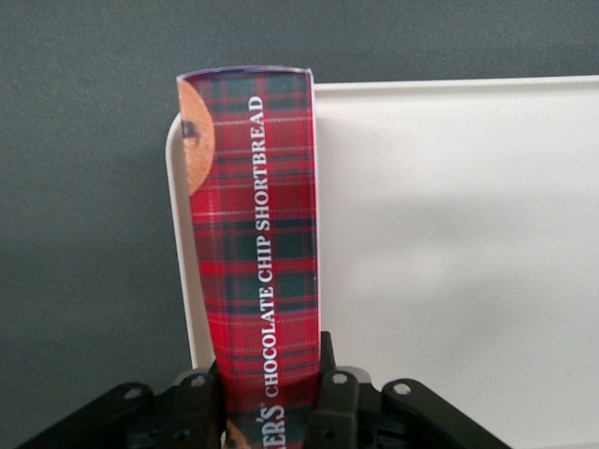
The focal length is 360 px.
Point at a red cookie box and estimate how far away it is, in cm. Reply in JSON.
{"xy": [254, 253], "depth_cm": 11.4}
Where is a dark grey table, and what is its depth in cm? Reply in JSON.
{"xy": [85, 233], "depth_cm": 20.3}
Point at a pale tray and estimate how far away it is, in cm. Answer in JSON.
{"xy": [450, 253], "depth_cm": 22.4}
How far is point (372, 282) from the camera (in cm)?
22.4
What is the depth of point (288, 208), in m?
0.112
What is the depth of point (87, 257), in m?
0.206
